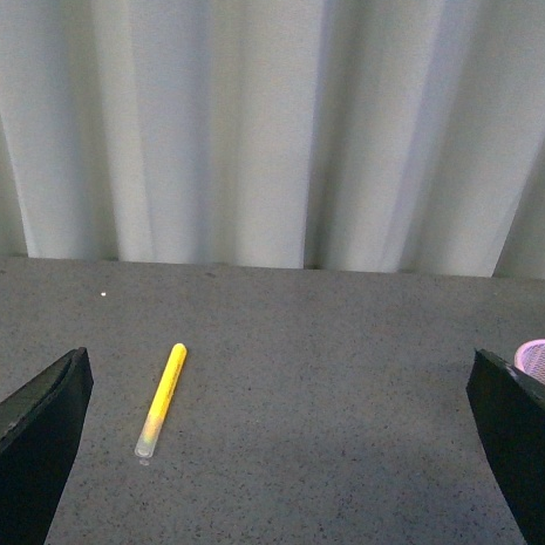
The vertical component of the yellow marker @ <148, 438>'s offset from the gripper axis, in the wrist image, is 25.7 cm down.
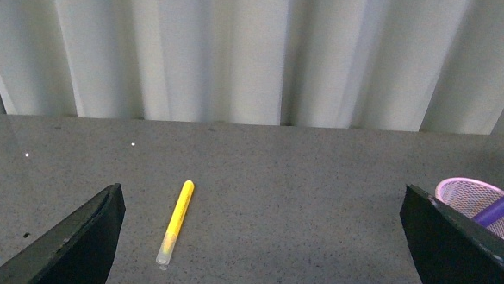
The vertical component of the yellow marker @ <165, 250>'s offset from the gripper axis, in the wrist image, is 25.7 cm down.
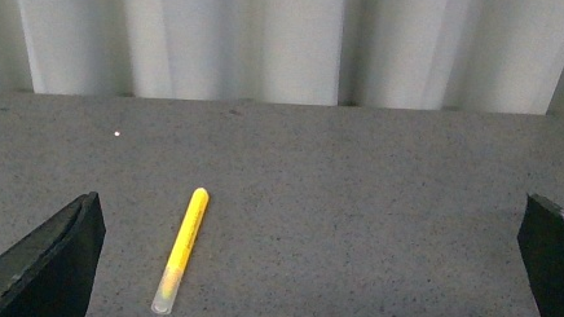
The vertical component of the yellow marker @ <166, 293>'s offset from the gripper axis, in the wrist image, is 25.7 cm down.
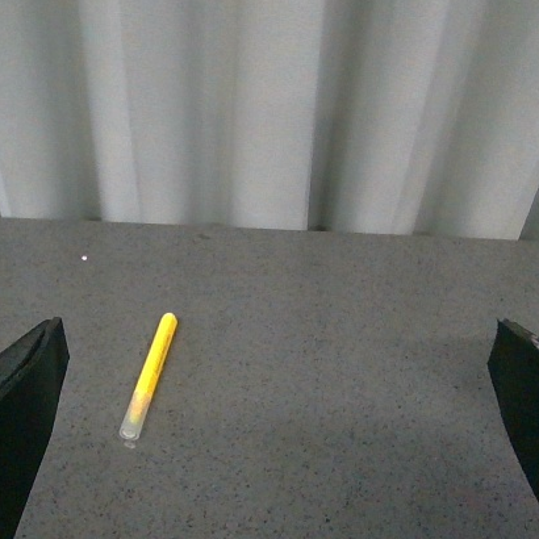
The vertical component of the yellow marker @ <142, 395>'s offset from the gripper axis, in the wrist image, is 25.6 cm down.
